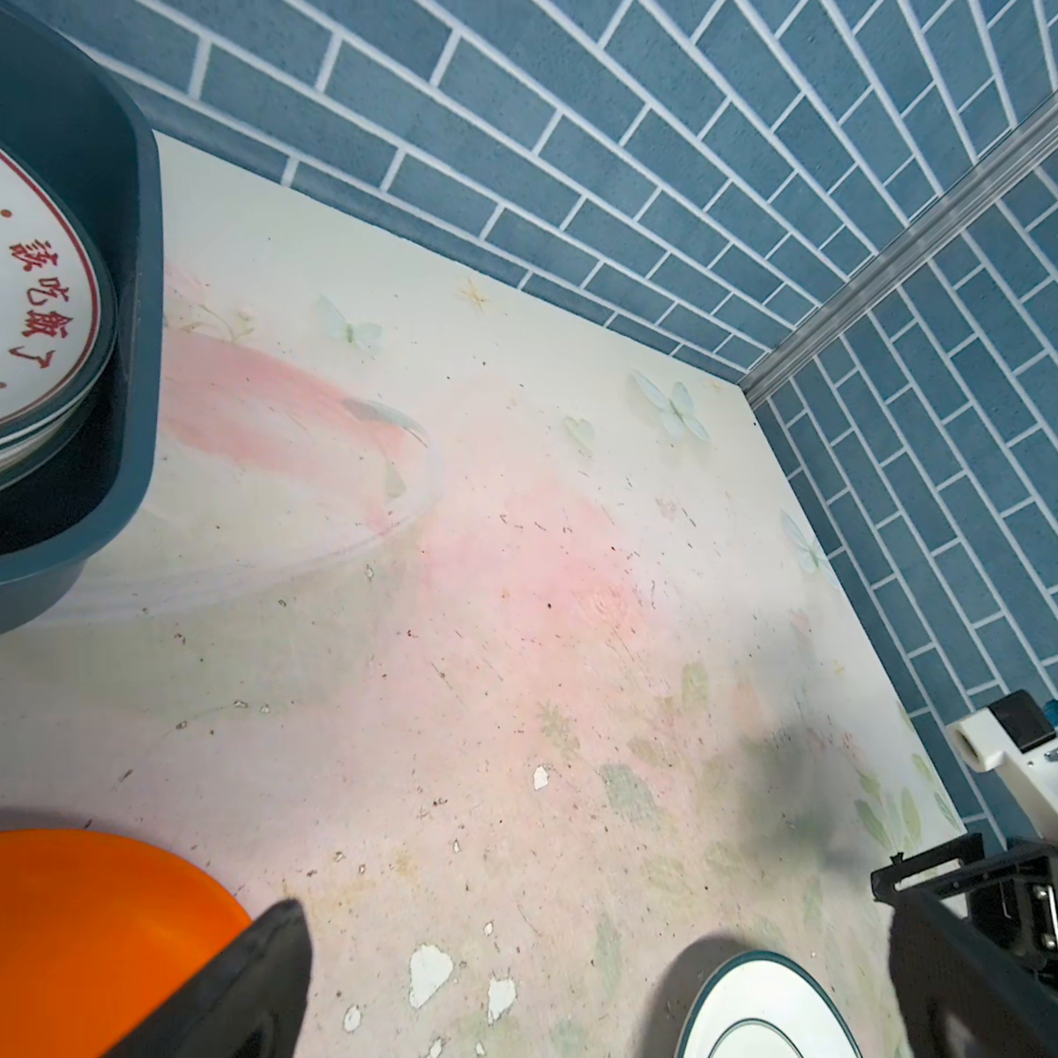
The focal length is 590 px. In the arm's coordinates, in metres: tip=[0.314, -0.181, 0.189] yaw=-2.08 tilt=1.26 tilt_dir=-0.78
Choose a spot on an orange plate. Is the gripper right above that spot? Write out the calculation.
Orange plate: pixel (18, 942)
Going straight down, the gripper lands at: (252, 1024)
Gap right in the image ≈ -0.072 m
Gap up in the image ≈ 0.014 m
Image right, in the arm's axes = (cos(yaw), sin(yaw)) = (cos(-2.08), sin(-2.08)) = (-0.487, -0.873)
Image up, in the arm's axes = (-sin(yaw), cos(yaw)) = (0.873, -0.487)
Move = gap right × image right + gap up × image up = -0.072 × (-0.487, -0.873) + 0.014 × (0.873, -0.487) = (0.047, 0.056) m
Target = tip + move = (0.314, -0.181) + (0.047, 0.056) = (0.361, -0.125) m
Length of the move = √(0.047² + 0.056²) = 0.073 m
Lined up (within 0.02 m)? 0.073 ≥ 0.02, so no
